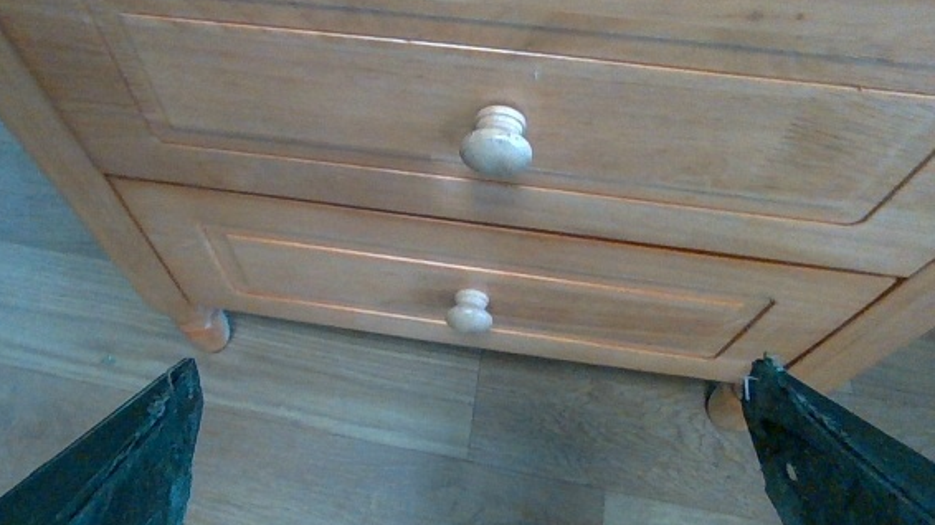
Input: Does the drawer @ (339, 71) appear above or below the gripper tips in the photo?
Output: above
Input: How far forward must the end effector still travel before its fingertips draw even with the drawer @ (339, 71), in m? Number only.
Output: 0.151
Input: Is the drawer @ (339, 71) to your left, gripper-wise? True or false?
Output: true
